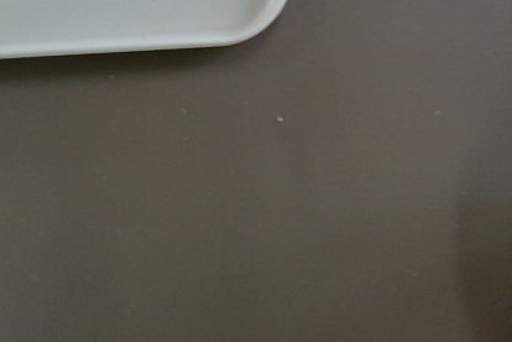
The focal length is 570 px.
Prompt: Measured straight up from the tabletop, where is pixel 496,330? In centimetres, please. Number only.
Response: 0.0

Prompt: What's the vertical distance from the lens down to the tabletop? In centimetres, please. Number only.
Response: 27.4

